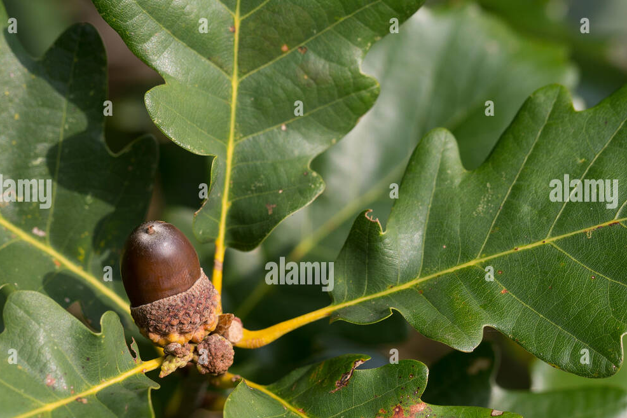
### Estimate the camera's range to the acorn cap at (x=180, y=314).
About 18.1 cm.

### Could you check which is nearer to the camera, the spot at (x=580, y=402) or the brown acorn at (x=167, y=285)?
The brown acorn at (x=167, y=285).

### Looking at this photo, what's the depth of the spot at (x=57, y=363)?
About 16.9 cm.

### What is the distance between the camera and the spot at (x=581, y=408)?
About 23.6 cm.

### I need to know: is the spot at (x=407, y=401) over 12 cm from the camera?
Yep.

### How far would I have to move to get from the acorn cap at (x=180, y=314) to the brown acorn at (x=167, y=285) in a straight line?
About 0.7 cm.

